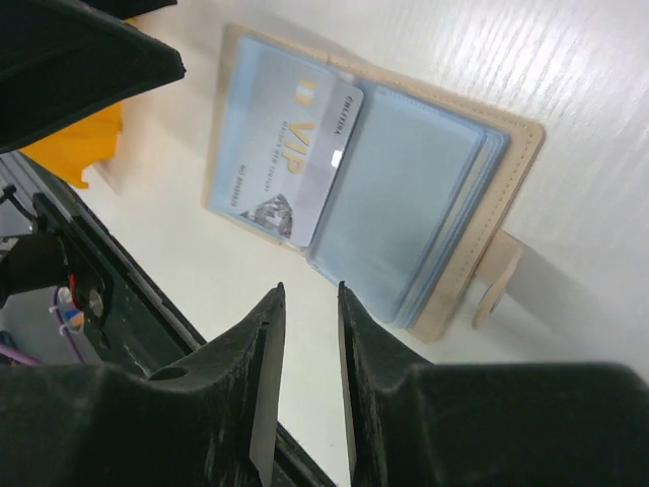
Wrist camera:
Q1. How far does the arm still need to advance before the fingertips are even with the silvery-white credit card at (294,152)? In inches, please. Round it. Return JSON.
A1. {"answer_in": 4}

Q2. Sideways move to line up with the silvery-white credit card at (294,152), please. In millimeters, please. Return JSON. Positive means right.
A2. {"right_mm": -11}

